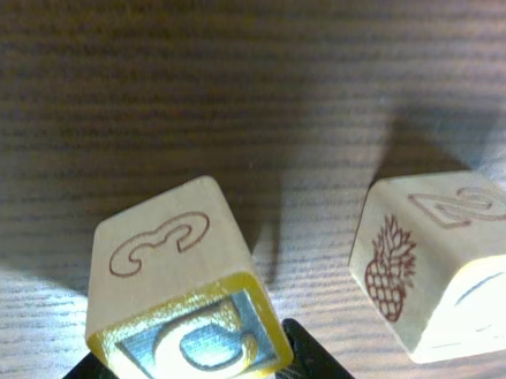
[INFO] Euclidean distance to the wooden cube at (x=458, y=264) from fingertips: 59mm
